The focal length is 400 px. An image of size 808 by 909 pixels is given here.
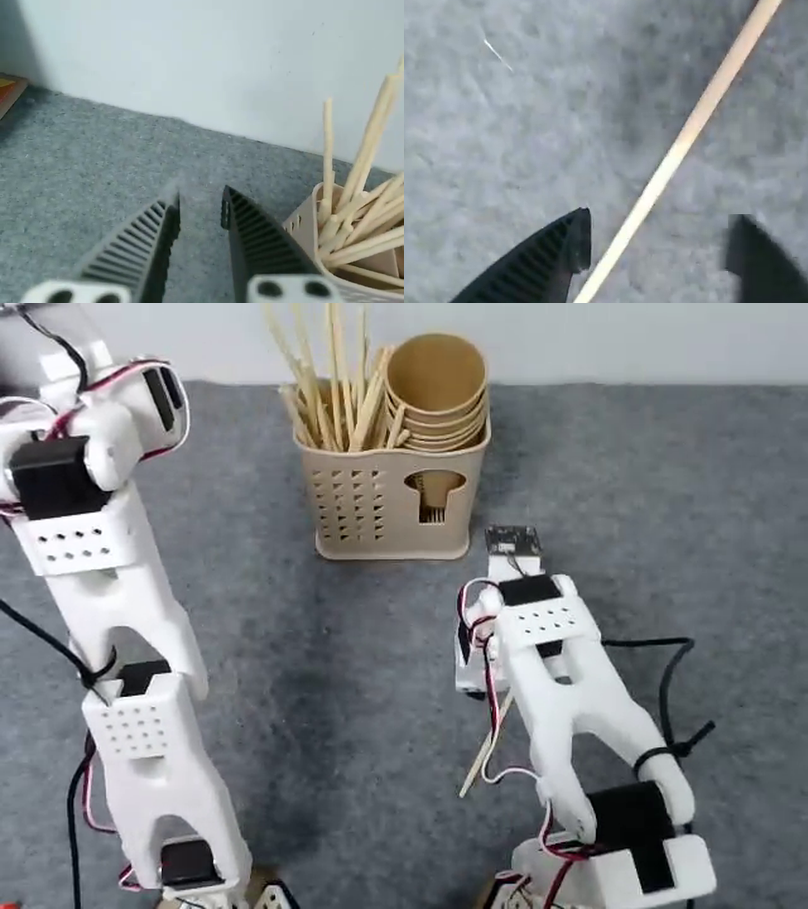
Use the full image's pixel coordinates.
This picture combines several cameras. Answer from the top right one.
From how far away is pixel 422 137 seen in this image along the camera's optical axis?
0.15m

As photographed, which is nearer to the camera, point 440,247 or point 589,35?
point 589,35

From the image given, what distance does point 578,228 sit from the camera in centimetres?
11.8

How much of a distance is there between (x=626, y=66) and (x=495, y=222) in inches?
3.17

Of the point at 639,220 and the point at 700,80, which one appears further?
the point at 639,220

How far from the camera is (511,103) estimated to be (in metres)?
0.14

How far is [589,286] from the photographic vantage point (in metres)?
0.17

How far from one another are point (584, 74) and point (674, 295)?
97 mm

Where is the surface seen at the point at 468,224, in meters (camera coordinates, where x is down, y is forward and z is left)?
(0.029, 0.162, 0.055)

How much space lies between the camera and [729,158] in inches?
5.65

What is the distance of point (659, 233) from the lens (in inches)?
6.18

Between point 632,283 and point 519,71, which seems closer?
point 519,71

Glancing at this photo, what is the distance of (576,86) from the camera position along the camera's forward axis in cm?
13.8

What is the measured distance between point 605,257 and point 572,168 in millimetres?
41

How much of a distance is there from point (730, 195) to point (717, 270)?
33 mm

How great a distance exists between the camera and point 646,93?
13.7cm

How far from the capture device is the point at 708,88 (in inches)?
5.30

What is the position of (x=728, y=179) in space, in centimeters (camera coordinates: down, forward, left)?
(1.1, 14.7, -4.6)

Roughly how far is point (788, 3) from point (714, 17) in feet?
0.08

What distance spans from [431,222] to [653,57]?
107 millimetres

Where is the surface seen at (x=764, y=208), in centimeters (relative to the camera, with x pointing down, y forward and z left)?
(2.2, 15.0, -6.1)
